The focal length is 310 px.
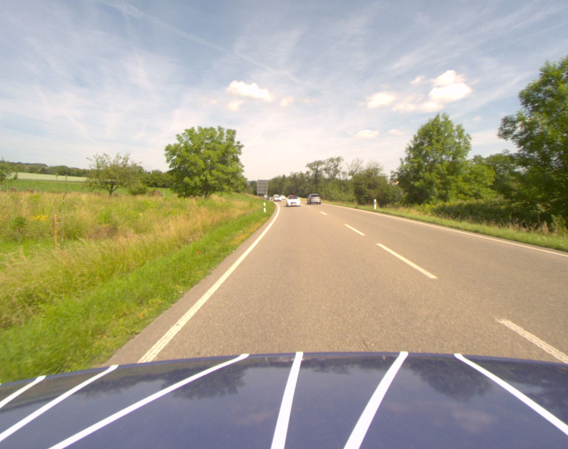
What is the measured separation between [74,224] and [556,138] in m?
24.1

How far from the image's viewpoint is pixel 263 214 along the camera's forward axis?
2435 centimetres

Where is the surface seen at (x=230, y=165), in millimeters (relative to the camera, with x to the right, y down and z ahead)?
(-6548, -7339, 38390)

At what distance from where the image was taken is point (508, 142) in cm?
2130

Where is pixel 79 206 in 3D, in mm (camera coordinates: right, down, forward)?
(-13126, -1224, 20605)

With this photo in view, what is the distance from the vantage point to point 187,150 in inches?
1422

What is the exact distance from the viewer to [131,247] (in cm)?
820

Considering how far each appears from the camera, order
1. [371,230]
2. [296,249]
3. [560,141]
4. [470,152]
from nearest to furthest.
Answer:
1. [296,249]
2. [371,230]
3. [560,141]
4. [470,152]

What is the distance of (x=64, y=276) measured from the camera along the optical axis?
19.1 ft

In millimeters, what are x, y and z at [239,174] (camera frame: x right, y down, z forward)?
(-5900, -6814, 41394)

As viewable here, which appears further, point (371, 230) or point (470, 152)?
point (470, 152)

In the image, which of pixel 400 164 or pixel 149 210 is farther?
pixel 400 164

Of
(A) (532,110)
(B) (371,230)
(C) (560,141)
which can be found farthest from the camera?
(A) (532,110)

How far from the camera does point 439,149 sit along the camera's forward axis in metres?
32.2

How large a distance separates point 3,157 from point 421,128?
4458cm

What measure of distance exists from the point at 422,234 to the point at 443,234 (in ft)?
2.69

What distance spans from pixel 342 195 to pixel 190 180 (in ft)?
106

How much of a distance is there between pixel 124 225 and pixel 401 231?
12.4 metres

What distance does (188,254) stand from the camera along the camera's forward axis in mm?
9323

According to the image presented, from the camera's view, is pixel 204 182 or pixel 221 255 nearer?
pixel 221 255

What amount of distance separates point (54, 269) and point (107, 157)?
107 ft

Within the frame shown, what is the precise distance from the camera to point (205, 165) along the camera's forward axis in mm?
34414

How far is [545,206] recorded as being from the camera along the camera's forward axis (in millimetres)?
18531
